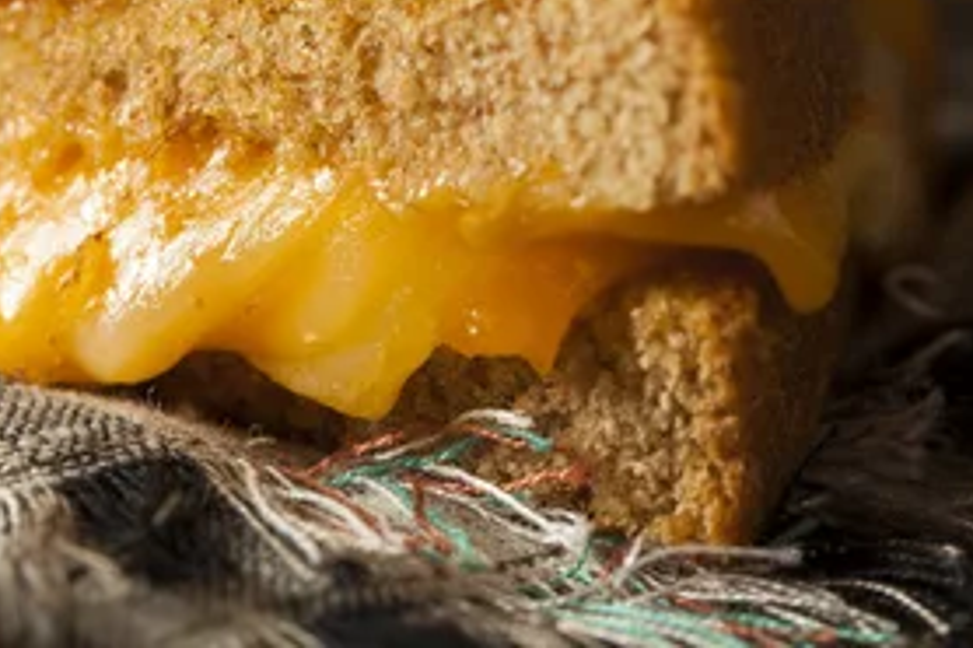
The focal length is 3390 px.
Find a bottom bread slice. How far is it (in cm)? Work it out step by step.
Pixel: (610, 401)
Opposite edges: (155, 394), (820, 401)
Apparent size = √((820 − 155)² + (401 − 394)²) = 665 px
Actual size ≈ 3.8 cm
Depth = focal length × actual size ÷ apparent size = 3390 × 3.8 ÷ 665 = 19.4 cm
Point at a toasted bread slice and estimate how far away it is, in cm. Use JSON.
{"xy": [460, 124], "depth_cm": 19.1}
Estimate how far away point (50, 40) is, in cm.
20.8
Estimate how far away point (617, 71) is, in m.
0.185
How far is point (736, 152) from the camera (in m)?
0.182
